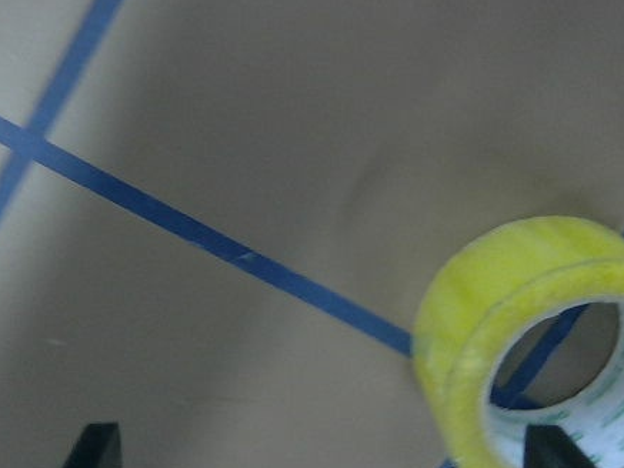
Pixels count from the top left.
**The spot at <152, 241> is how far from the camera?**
Close to 27 centimetres.

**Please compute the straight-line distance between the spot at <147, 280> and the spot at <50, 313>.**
Just about 4 centimetres.

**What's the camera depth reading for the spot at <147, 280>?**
28 centimetres or so.

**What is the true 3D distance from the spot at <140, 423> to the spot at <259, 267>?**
It comes to 9 centimetres.

